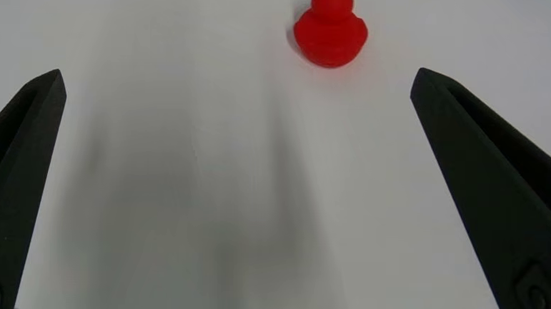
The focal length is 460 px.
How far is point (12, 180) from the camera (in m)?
0.084
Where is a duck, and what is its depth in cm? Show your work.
Position in the image: (330, 27)
Endpoints: (306, 10), (363, 45)
Size in pixels = √((363 − 306)² + (45 − 10)²) = 67 px
Real size ≈ 4.2 cm
Distance from the camera = focal length × real size ÷ size in pixels = 460 × 4.2 ÷ 67 = 28.8 cm
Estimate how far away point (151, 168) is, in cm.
25.9
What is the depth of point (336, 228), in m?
0.231
